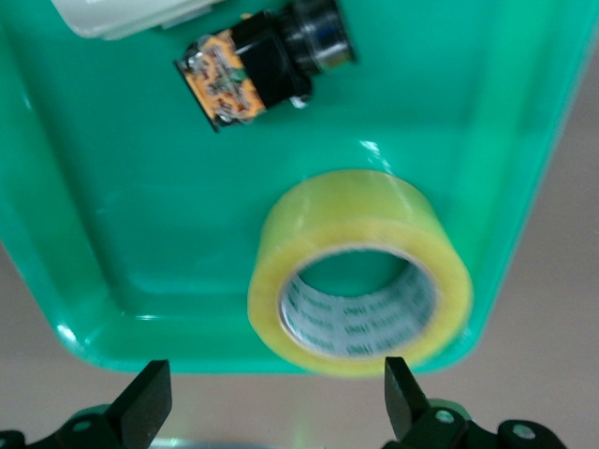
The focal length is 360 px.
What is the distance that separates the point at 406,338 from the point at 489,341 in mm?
102

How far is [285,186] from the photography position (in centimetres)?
19.5

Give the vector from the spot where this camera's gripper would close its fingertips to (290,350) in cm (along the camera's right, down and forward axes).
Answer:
(0.4, 0.6, 3.7)

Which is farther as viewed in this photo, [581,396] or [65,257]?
[581,396]

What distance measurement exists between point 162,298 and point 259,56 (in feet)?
0.579

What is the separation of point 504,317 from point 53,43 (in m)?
0.302

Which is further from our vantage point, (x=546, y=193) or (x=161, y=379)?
(x=546, y=193)

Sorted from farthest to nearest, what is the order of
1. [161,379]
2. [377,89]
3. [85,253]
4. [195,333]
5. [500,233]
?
[195,333] > [85,253] > [500,233] > [377,89] > [161,379]

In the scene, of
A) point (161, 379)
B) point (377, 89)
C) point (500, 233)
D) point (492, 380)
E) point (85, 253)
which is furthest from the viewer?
point (492, 380)

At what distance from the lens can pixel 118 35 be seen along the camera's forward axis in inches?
4.54

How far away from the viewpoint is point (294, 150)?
183mm

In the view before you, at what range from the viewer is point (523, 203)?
17.3cm

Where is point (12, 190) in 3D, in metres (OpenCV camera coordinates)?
(-0.140, -0.018, 0.173)

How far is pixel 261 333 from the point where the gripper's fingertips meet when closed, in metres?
0.030

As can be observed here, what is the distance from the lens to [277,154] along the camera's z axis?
7.27 inches

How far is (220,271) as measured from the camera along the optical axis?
22.9 cm

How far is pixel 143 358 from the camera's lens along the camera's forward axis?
24.3 centimetres

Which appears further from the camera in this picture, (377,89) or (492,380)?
(492,380)

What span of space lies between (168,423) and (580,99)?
39.0 centimetres

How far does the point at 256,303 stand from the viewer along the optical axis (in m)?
0.179

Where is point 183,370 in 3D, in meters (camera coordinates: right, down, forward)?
(-0.080, 0.097, 0.245)

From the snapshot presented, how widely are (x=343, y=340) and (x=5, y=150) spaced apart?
200mm

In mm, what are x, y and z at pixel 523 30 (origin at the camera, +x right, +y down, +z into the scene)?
(90, -80, 146)

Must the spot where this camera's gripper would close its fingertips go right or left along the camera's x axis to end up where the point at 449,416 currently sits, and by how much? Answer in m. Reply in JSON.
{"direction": "right", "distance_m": 0.052}

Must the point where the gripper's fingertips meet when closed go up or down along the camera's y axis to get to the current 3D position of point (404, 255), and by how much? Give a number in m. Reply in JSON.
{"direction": "up", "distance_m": 0.050}

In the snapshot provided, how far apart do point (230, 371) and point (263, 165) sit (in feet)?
0.475

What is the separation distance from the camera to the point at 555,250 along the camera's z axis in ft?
0.716
